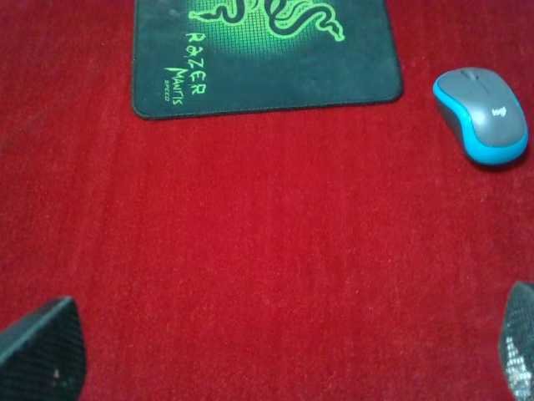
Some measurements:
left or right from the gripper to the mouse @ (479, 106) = right
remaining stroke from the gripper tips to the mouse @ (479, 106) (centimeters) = 30.0
